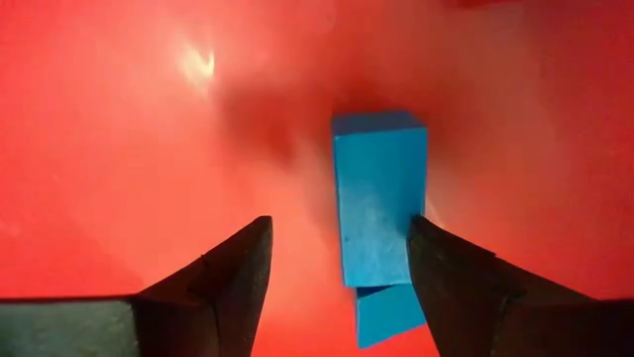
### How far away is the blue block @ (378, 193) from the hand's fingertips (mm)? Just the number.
17

